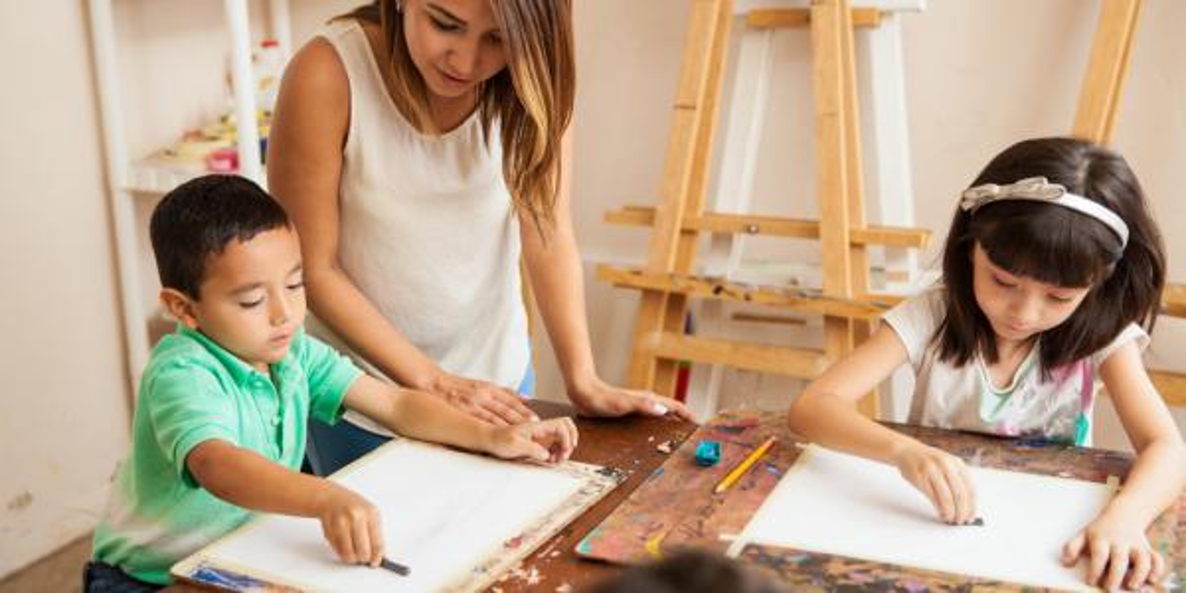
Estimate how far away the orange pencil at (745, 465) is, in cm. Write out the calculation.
Opposite edges: (715, 493), (775, 437)
Physical size across the line of sight ≈ 8.8 cm
Size in pixels = sqrt((775 - 715)^2 + (493 - 437)^2) = 82 px
Focal length ≈ 1090 px
Depth = focal length * physical size / size in pixels = 1090 * 8.8 / 82 = 117.0 cm
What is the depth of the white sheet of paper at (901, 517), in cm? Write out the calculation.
Opposite edges: (741, 541), (1093, 588)
Physical size across the line of sight ≈ 34.1 cm
Size in pixels = sqrt((1093 - 741)^2 + (588 - 541)^2) = 355 px
Depth = focal length * physical size / size in pixels = 1090 * 34.1 / 355 = 104.7 cm
